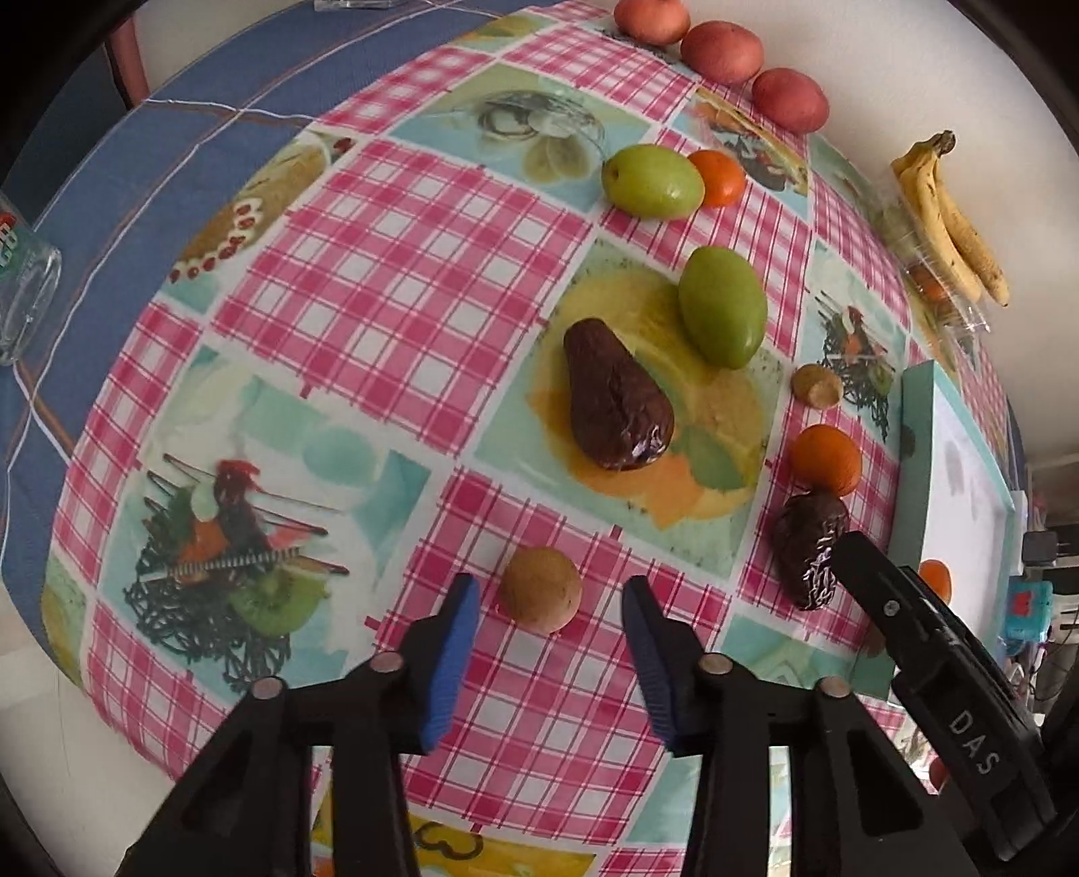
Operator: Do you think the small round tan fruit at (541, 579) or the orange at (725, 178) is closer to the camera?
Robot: The small round tan fruit sits closer.
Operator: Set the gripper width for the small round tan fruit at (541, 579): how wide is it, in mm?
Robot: Close to 25 mm.
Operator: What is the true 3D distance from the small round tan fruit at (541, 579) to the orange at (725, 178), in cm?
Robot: approx 20.9 cm
